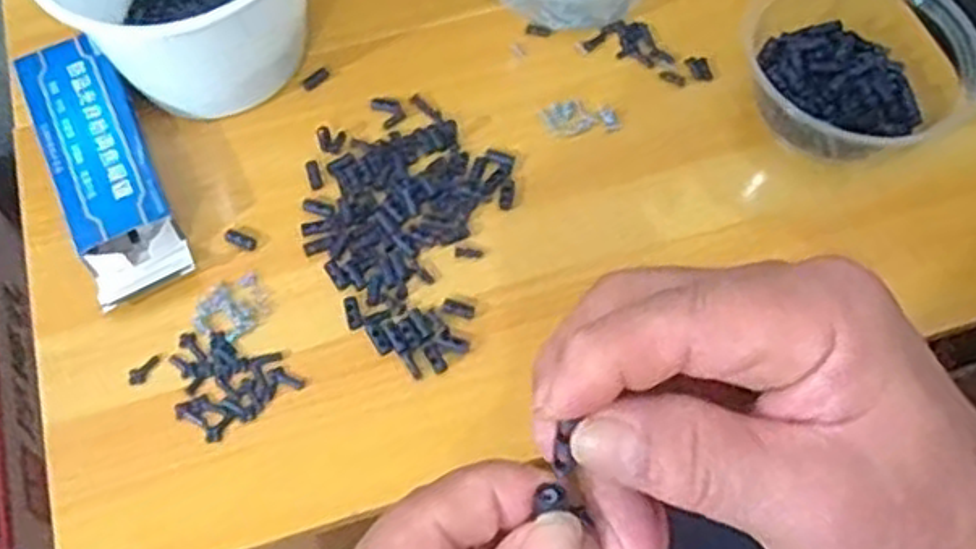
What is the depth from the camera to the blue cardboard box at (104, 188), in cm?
56.5
